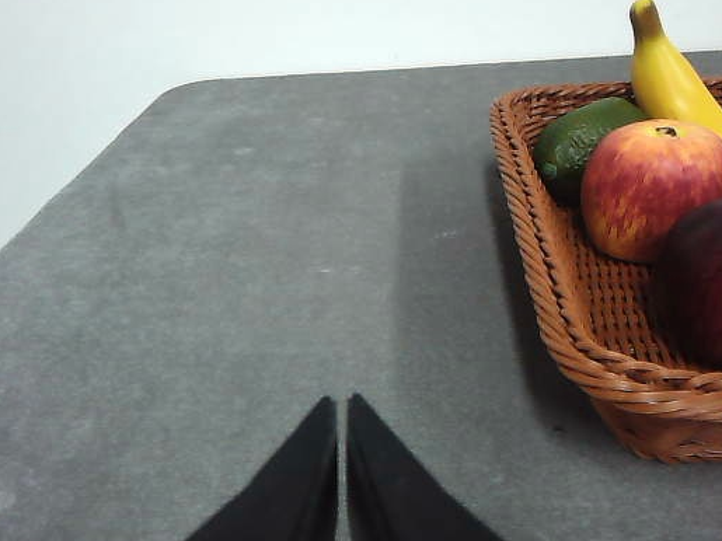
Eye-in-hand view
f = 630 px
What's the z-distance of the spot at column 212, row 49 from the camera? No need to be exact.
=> 712 mm.
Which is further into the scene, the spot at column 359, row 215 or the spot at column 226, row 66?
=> The spot at column 226, row 66.
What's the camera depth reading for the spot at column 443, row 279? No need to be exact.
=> 362 mm.
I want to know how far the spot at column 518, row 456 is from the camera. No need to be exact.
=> 257 mm.
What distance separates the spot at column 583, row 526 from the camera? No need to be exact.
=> 231 mm.
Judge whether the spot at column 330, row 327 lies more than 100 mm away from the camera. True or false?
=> True.
